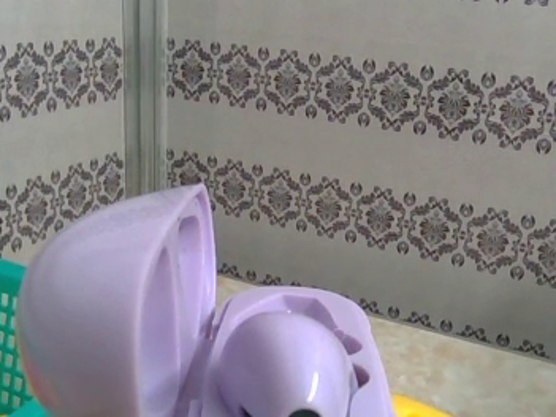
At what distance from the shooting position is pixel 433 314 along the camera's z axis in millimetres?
682

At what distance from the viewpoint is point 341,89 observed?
655mm

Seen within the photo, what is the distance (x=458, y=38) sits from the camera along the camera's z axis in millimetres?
591

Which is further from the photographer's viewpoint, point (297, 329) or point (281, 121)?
point (281, 121)

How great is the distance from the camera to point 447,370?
0.537 meters

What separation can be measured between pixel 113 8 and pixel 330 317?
680 mm

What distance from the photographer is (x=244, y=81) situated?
70.0 centimetres

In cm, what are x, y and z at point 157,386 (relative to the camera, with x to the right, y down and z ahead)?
(-1.2, 1.7, 6.1)

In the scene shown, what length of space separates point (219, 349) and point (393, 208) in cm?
61.4

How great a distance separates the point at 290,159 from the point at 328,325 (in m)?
0.624

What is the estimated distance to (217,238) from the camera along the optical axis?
77.4 centimetres

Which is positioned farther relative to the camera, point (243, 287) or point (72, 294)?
point (243, 287)

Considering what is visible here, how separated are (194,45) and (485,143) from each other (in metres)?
0.340

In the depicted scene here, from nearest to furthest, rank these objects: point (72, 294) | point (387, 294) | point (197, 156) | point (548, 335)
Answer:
1. point (72, 294)
2. point (548, 335)
3. point (387, 294)
4. point (197, 156)

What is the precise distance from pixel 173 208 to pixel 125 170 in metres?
0.723

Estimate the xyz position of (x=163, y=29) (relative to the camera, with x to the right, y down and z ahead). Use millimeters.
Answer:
(-132, -207, 719)

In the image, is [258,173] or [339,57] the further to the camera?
[258,173]

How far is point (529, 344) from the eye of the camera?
2.117 ft

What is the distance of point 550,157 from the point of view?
586 mm

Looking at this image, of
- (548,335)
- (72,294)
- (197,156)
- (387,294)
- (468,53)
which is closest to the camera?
(72,294)

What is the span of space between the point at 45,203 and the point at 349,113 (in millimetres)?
333

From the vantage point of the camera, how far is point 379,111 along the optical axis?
25.38 inches

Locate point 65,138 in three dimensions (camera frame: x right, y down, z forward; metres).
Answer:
(-0.225, -0.074, 0.663)
